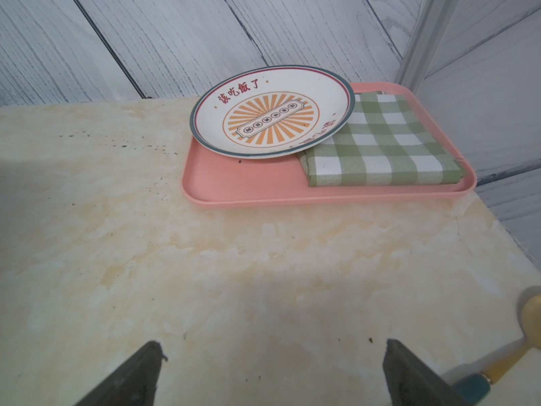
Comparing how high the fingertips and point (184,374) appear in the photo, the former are higher.
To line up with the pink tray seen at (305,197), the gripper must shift right.
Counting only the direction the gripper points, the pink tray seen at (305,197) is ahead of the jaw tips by 5.5 inches.
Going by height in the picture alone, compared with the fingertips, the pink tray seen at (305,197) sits higher.
